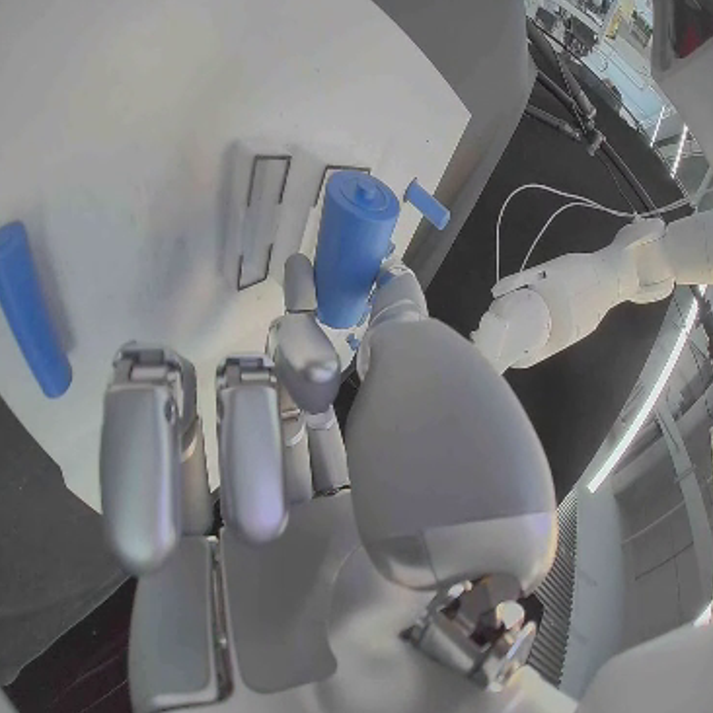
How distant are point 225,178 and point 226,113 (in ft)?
0.070

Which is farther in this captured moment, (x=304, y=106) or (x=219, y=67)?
(x=304, y=106)

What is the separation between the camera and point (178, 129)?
0.060 m

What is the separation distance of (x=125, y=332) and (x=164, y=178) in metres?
0.055

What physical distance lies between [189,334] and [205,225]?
5.0 cm

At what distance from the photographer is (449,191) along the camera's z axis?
339 millimetres

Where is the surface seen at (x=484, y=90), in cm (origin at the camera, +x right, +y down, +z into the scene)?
(14.9, -24.4, 22.0)

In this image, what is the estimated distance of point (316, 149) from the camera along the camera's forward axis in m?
0.114

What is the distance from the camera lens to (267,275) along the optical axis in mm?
128

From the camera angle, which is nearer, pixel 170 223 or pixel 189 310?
pixel 170 223

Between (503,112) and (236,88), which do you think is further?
(503,112)

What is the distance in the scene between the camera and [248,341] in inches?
6.66

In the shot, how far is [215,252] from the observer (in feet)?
0.343

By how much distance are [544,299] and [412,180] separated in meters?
0.233

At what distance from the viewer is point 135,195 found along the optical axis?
2.39 inches

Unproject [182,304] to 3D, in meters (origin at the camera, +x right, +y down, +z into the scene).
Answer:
(-0.081, -0.018, 0.105)

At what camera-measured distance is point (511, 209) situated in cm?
56.6
